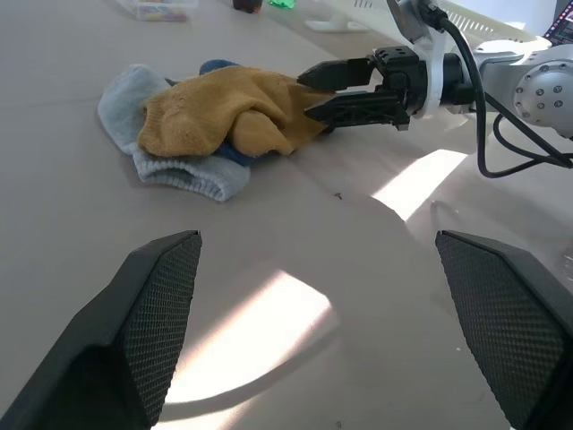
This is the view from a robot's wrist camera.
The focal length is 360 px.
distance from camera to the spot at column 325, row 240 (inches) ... 10.0
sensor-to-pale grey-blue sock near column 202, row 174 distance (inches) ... 10.0
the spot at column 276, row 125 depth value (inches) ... 12.3
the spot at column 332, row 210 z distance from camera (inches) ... 11.1
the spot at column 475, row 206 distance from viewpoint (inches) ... 13.3
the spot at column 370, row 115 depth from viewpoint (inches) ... 12.1
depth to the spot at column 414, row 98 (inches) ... 12.1
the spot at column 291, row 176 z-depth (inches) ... 12.0
